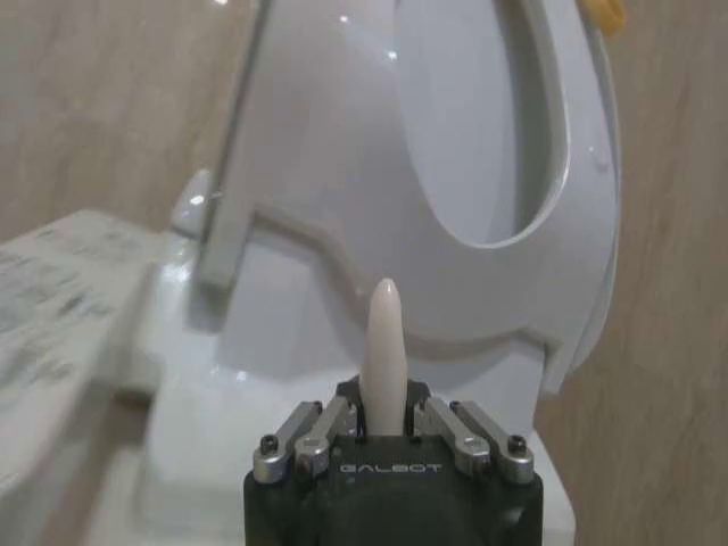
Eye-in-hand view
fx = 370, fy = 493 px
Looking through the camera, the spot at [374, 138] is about 27.5 cm away.
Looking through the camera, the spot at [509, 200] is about 41.7 cm away.
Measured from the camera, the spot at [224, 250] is 26.0 cm away.
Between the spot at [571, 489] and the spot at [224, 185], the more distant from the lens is the spot at [571, 489].
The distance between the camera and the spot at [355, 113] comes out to 26.8 cm.
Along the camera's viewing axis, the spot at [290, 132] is 25.5 cm out.
